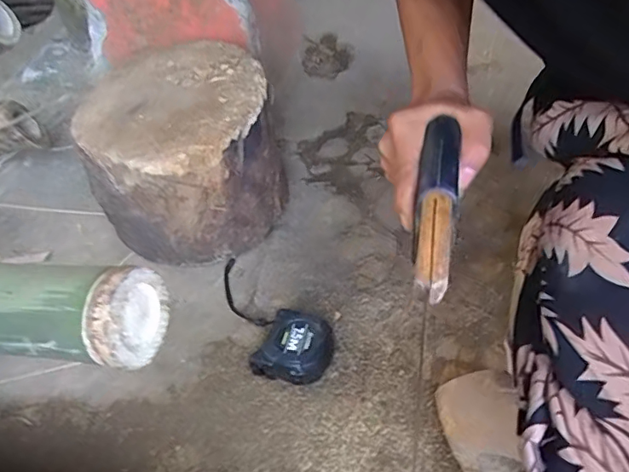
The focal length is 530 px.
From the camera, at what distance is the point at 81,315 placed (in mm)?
369

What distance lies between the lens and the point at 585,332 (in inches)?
12.85

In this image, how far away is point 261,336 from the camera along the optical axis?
653mm

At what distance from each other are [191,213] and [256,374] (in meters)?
0.206

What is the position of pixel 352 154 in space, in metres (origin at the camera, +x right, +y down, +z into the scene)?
(0.063, -0.135, 0.871)

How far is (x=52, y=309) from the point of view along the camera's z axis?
0.373 meters

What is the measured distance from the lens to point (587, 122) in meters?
0.409

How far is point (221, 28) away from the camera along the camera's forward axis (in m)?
0.787

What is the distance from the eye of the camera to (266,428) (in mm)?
573

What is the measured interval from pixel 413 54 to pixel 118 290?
31.5cm

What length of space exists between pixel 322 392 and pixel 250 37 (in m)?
0.535

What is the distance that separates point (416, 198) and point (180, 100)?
37.8 centimetres

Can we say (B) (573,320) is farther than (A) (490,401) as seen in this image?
No

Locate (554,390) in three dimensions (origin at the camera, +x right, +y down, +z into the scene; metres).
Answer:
(0.150, 0.097, 0.329)

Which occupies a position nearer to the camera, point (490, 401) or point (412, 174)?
point (412, 174)

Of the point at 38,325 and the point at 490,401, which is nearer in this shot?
the point at 38,325

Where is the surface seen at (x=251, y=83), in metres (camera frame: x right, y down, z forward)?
(-0.077, -0.186, 0.640)

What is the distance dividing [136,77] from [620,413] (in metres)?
0.631

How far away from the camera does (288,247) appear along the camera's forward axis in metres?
0.736

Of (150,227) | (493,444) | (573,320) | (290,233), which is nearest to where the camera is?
(573,320)

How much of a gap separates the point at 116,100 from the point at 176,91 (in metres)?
0.074

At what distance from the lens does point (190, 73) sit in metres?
0.658

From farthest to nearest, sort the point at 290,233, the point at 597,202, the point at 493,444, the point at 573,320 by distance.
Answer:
the point at 290,233 > the point at 493,444 > the point at 597,202 > the point at 573,320
